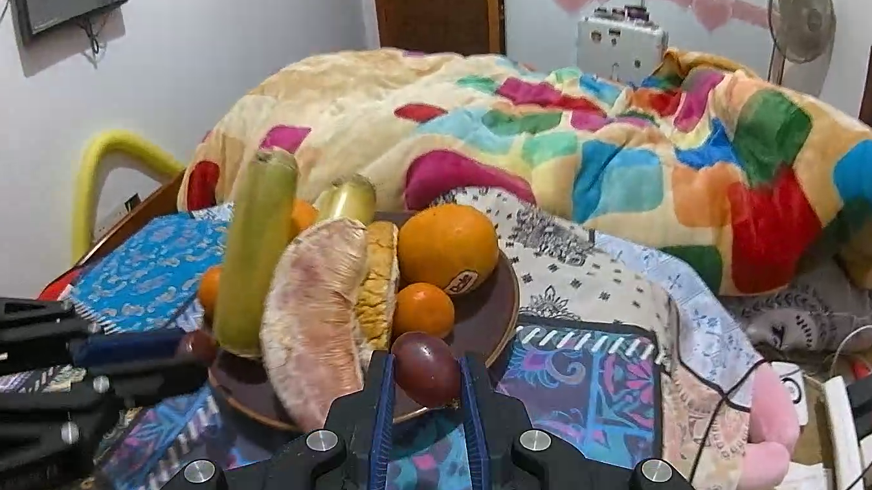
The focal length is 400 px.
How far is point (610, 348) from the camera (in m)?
0.20
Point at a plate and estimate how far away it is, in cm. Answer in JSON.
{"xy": [485, 313], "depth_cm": 22.5}
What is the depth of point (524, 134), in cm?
55.4
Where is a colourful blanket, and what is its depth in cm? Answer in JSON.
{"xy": [719, 167], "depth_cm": 41.3}
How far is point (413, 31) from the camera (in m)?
2.40
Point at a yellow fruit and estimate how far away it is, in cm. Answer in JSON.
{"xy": [450, 243], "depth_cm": 21.9}
